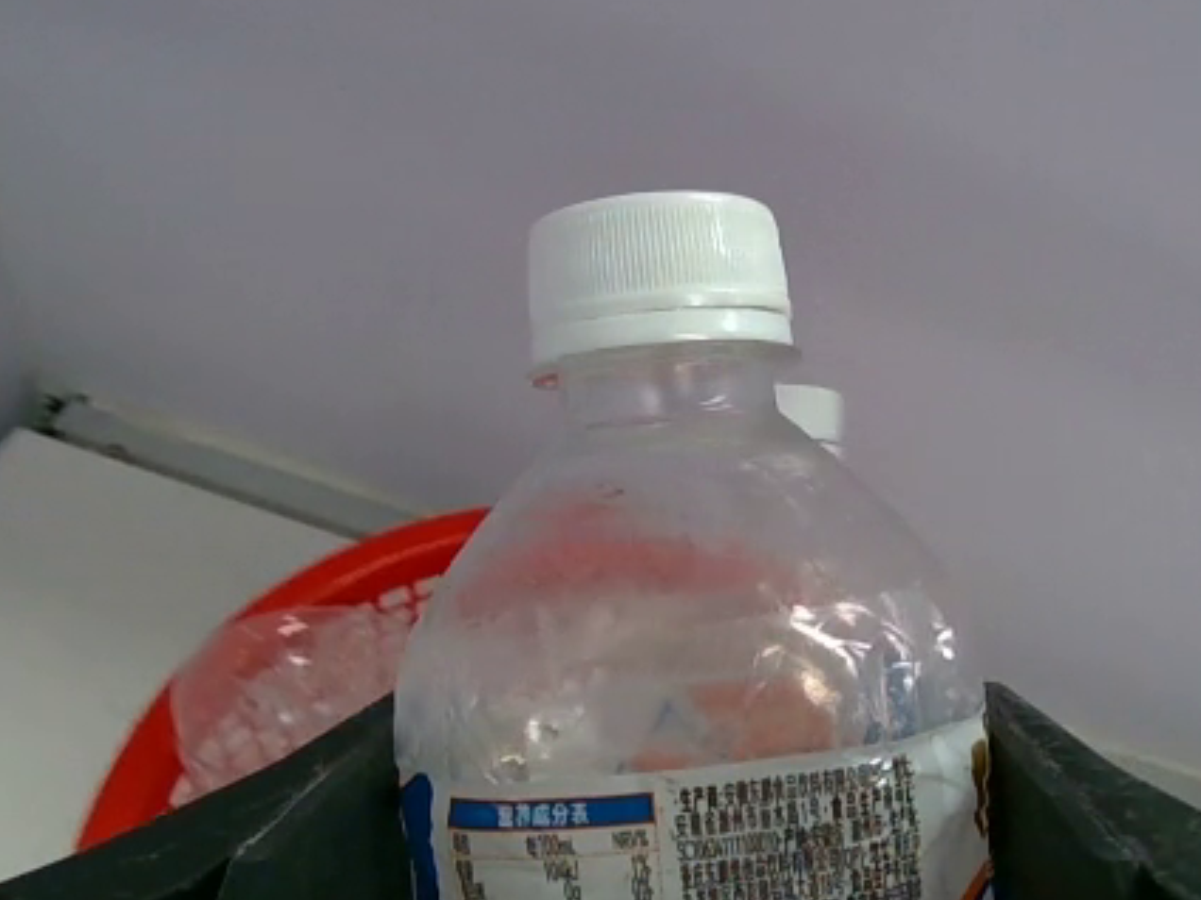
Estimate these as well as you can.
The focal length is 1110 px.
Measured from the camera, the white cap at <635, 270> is 12.9 centimeters away.
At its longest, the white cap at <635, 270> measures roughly 3.1 centimeters.
